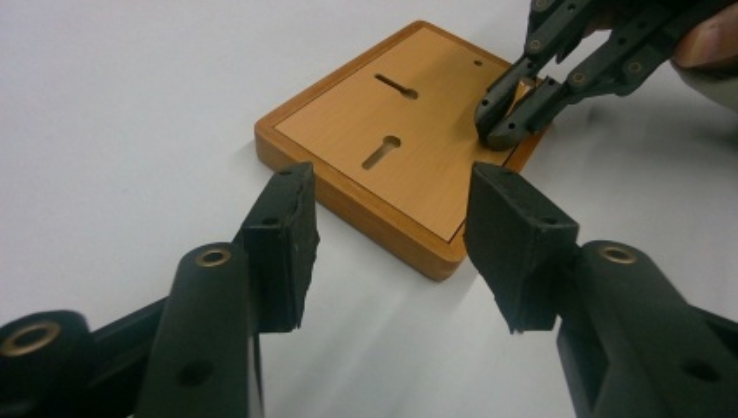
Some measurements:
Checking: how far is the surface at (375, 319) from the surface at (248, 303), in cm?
That's roughly 10.3 cm.
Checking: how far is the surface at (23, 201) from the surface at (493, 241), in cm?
That's roughly 19.9 cm.
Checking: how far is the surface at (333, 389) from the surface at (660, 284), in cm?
That's roughly 11.4 cm.
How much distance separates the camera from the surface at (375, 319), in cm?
The camera is 16.1 cm from the surface at (375, 319).
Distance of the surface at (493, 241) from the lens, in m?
Around 0.092 m.
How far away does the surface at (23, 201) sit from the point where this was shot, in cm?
Around 16.7 cm.
